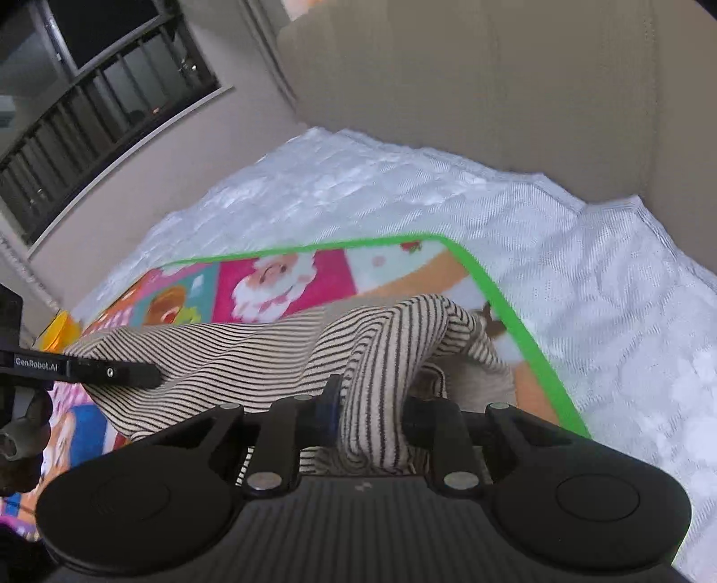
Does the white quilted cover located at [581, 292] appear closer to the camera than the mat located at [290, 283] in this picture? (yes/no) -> yes
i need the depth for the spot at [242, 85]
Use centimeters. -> Maybe 138.4 centimeters.
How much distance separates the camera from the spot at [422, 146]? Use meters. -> Looks like 0.517 meters.
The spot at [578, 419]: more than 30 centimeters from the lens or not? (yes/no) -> no
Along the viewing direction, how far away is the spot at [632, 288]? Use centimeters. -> It's roughly 21.1 centimeters from the lens.
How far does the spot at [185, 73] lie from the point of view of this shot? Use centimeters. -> It's roughly 126.9 centimeters from the lens.
